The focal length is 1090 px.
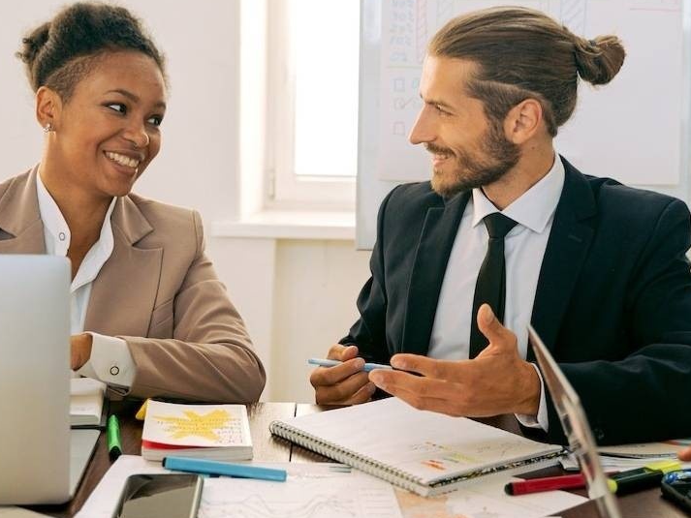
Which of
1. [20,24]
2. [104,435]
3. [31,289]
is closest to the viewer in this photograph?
[31,289]

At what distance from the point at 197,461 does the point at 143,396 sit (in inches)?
15.5

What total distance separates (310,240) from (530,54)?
4.24 feet

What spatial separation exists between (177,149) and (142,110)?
1036mm

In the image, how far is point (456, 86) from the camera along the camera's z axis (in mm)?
2002

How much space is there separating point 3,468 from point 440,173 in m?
1.09

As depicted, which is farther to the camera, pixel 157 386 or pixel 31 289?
pixel 157 386

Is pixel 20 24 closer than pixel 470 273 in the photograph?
No

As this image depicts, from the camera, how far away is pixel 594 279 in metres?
1.81

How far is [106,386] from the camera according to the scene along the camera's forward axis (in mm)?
1619

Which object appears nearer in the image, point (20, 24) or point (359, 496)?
point (359, 496)

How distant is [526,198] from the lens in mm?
1937

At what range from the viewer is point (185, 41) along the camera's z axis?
3.03m

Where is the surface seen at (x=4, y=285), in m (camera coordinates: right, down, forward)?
(-0.34, 0.03, 1.08)

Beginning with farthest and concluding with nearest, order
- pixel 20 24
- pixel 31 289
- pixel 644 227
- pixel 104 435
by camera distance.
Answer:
pixel 20 24, pixel 644 227, pixel 104 435, pixel 31 289

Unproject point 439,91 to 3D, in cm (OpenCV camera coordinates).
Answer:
(17, -31, 201)

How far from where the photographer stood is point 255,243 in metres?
3.07

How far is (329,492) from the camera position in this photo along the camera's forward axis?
1.19m

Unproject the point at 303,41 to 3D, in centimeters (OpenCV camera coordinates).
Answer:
(-13, -66, 334)

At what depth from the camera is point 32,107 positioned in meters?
3.06

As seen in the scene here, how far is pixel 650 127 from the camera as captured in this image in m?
2.88

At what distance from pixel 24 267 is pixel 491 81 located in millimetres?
1111

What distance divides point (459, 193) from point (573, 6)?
1066 mm
